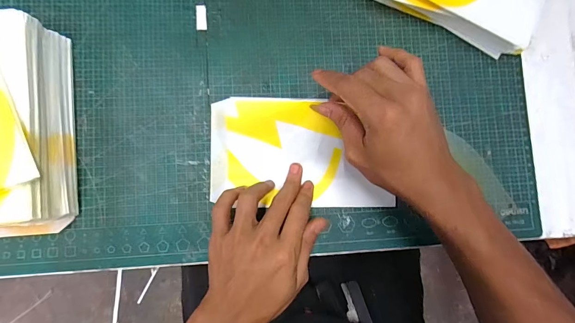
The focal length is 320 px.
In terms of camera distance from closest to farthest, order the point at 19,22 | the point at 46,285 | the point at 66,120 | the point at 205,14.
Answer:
the point at 19,22 → the point at 66,120 → the point at 205,14 → the point at 46,285

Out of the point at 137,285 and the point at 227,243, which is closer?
the point at 227,243

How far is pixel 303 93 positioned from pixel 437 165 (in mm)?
162

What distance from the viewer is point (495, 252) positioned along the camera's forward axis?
251 mm

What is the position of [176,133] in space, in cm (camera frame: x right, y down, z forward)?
(-11.6, -3.0, 33.6)

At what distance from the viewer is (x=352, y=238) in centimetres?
34.3

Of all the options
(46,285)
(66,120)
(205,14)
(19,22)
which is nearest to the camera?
(19,22)

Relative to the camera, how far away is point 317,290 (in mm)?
439

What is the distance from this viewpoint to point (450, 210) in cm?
25.2

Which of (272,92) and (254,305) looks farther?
(272,92)

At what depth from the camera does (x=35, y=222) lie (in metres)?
0.273

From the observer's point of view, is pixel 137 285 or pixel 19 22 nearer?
pixel 19 22

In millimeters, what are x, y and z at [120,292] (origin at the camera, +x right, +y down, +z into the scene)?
(-508, 401, 983)

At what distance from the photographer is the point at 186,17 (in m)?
0.348

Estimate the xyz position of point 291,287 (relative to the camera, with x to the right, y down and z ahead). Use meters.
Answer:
(0.004, 0.113, 0.288)

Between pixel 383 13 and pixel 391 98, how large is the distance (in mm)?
175

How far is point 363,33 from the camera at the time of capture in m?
0.362

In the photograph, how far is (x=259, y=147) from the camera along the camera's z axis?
34.0 cm

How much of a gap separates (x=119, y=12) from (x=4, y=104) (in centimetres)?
14.7

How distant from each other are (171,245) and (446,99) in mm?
340

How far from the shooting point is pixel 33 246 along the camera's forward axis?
318 millimetres

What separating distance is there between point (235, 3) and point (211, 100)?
110mm

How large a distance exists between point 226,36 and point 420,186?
9.80 inches
